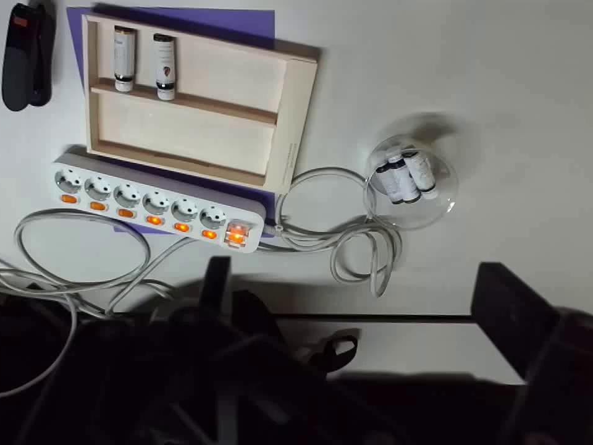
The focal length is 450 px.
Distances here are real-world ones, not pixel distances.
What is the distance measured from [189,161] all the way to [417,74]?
13.28 inches

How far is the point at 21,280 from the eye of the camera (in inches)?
31.30

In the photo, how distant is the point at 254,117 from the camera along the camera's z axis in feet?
2.013

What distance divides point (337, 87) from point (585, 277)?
1.716 ft

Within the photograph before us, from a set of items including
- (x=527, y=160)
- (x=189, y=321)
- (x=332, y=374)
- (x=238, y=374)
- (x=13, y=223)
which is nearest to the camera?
(x=238, y=374)

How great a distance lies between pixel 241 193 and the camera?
2.262ft

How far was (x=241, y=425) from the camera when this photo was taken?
0.100 m

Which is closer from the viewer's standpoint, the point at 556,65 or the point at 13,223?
the point at 556,65

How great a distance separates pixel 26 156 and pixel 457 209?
0.663m

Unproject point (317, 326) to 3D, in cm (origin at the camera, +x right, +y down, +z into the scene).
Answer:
(3.8, 18.9, 83.0)

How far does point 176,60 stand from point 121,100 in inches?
4.05

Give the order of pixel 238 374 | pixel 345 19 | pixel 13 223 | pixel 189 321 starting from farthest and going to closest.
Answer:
pixel 13 223
pixel 345 19
pixel 189 321
pixel 238 374

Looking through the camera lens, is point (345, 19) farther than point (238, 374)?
Yes

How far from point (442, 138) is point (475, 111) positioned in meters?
0.053

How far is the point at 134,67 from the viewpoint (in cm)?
59.1

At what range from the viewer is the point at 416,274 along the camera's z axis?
2.519ft

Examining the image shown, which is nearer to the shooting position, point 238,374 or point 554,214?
point 238,374

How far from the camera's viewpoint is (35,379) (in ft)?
2.267

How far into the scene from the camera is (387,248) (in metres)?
0.728

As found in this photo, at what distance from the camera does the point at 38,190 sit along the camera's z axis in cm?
70.2

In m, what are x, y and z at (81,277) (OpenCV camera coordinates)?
(-0.386, 0.098, 0.793)

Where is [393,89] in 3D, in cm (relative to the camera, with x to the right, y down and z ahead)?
(12.8, -17.5, 60.7)
